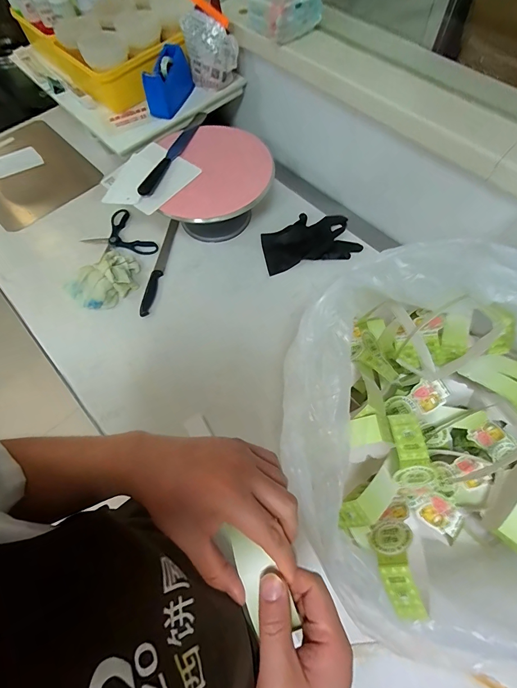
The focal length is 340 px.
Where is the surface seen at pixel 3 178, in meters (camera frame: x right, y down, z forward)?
(-0.746, -0.483, 0.990)

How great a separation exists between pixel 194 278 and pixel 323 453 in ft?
1.708

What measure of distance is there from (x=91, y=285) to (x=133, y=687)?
690mm

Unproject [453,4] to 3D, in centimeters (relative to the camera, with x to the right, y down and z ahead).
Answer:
(36.5, -63.5, 63.3)

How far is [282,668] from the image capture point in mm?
230

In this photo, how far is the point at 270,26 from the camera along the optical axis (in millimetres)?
695

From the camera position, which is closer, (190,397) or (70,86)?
(190,397)

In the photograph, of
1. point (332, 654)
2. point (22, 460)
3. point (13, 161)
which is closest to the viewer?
point (332, 654)

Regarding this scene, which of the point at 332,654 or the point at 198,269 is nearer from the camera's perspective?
the point at 332,654

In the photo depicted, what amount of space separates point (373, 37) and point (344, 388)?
73.4cm

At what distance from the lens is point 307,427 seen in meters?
0.440

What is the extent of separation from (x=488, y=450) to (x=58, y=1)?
1.362m

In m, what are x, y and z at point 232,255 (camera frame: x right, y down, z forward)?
(-0.063, -0.212, 0.811)

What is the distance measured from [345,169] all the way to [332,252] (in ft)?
0.802

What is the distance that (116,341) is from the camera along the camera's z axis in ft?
2.485

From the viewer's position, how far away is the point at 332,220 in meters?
0.841

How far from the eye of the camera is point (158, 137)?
78.2 centimetres

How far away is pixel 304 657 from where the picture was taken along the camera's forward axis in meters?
0.238

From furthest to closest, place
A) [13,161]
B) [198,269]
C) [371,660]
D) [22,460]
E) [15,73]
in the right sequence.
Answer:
[15,73], [13,161], [198,269], [371,660], [22,460]

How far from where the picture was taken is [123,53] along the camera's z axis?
0.804 meters

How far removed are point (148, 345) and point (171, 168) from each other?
0.388 meters

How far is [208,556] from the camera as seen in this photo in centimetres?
25.8

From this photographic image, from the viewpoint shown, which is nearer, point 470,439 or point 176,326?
point 470,439
